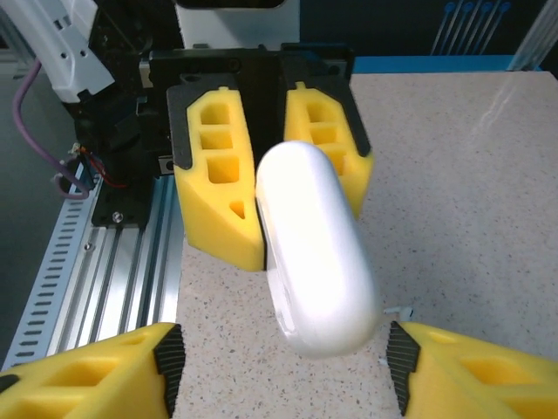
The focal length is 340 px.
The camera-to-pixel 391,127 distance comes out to 576 millimeters.
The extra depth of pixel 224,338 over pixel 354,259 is 288 millimeters.
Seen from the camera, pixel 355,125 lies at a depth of 125 millimeters.
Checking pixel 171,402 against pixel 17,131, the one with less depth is pixel 171,402.
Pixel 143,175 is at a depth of 474 millimeters.
